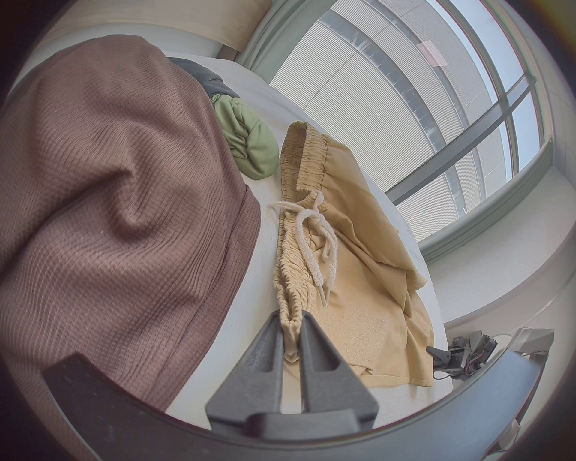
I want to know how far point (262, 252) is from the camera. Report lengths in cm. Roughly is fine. 13cm from the camera.
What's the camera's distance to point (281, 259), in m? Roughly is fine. 0.11m or so.
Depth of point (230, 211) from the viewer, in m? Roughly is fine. Roughly 0.12m from the viewpoint.
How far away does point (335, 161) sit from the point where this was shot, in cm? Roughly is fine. About 16cm.
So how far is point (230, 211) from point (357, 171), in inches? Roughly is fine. The distance is about 6in.
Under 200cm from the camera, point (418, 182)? Yes
